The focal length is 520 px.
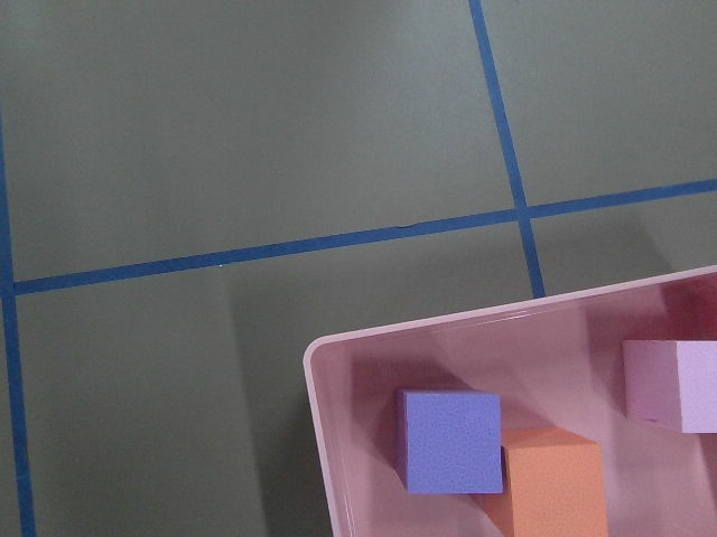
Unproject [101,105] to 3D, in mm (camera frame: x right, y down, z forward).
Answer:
(-205, -132, 414)

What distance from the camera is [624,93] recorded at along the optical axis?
0.44m

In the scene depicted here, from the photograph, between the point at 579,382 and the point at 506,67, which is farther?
the point at 506,67

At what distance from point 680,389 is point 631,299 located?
0.298ft

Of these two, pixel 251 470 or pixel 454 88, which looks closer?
pixel 251 470

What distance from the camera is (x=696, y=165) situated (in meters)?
0.44

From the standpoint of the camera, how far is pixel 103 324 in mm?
394

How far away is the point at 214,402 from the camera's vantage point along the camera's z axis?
39.2cm

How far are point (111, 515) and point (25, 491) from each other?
6.5 cm

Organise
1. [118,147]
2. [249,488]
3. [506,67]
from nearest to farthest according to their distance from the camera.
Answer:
[249,488] → [118,147] → [506,67]

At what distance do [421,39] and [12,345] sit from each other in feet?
1.32

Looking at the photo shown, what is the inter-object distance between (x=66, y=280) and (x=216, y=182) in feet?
0.44

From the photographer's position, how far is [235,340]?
0.40 m

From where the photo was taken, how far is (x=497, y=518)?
0.35 m

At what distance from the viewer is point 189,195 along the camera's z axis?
41.0cm

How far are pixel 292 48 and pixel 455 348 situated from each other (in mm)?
278

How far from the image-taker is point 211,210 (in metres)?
0.41

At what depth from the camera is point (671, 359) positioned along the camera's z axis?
0.36 m

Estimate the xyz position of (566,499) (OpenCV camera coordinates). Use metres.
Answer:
(0.132, 0.145, 0.329)

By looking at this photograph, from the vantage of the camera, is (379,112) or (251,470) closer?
(251,470)

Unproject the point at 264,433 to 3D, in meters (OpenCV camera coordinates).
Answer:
(-0.070, 0.123, 0.391)

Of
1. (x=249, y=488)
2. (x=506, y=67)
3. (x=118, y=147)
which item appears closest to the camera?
(x=249, y=488)

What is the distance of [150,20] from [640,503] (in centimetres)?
54.6
